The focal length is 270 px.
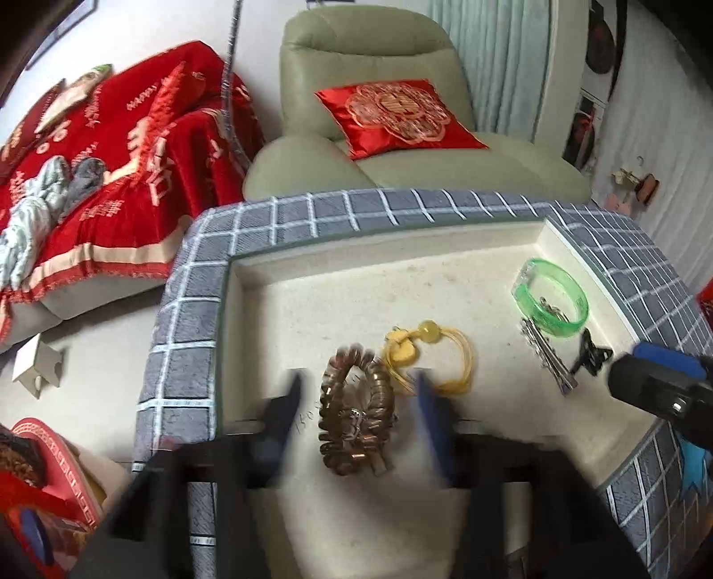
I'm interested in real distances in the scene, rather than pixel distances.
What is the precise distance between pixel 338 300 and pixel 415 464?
4.57 inches

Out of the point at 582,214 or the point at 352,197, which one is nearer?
the point at 352,197

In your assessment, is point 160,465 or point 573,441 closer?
point 160,465

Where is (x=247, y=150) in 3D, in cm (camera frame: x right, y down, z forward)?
(-43.8, -60.3, 88.9)

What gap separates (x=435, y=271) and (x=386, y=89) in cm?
78.1

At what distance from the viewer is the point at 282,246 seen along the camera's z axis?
180 mm

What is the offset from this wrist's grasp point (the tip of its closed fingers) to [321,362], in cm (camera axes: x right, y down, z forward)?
(-2.2, -0.1, 2.7)

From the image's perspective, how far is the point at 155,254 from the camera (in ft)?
1.945

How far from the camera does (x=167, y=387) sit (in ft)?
0.457

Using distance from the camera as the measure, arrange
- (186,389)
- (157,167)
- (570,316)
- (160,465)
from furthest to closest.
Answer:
(157,167) > (570,316) > (186,389) > (160,465)

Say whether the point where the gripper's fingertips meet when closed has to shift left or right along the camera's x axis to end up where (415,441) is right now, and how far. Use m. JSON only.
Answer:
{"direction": "right", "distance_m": 0.029}

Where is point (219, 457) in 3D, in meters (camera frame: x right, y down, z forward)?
(-0.039, 0.043, 0.061)

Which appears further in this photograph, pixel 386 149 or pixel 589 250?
pixel 386 149

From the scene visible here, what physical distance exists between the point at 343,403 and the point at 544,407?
4.88 inches

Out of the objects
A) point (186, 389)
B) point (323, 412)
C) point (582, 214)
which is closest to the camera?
point (323, 412)

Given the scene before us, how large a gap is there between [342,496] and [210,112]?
33.44 inches

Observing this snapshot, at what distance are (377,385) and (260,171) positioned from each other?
52.4cm

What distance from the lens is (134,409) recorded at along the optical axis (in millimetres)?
624

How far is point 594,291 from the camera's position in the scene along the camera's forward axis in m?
0.176

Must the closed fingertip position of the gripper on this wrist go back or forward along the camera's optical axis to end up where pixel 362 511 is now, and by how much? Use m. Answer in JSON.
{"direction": "back", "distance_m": 0.026}

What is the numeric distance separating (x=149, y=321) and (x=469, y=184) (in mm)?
1136

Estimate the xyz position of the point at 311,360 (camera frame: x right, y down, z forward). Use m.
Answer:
(-0.029, 0.033, 0.159)

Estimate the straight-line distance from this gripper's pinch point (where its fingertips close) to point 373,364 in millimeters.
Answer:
9

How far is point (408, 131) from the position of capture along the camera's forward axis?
0.619 meters

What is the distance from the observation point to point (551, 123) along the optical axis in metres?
0.769

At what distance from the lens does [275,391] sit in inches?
5.73

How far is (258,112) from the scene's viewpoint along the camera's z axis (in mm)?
1039
